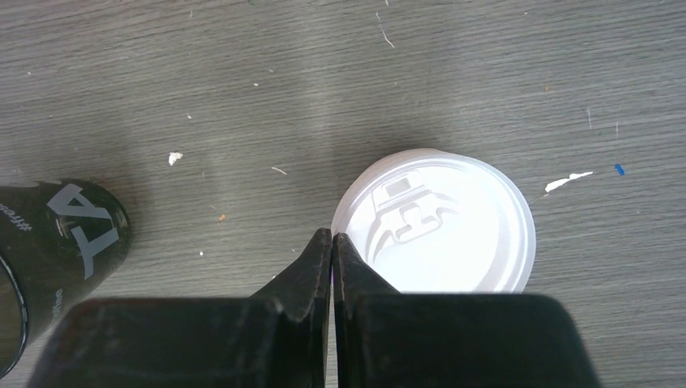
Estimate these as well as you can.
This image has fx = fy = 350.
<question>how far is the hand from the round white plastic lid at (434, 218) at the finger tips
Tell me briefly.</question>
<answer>2.2 inches from the fingertips.</answer>
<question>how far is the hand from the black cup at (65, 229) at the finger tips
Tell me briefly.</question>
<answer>5.0 inches from the fingertips.</answer>
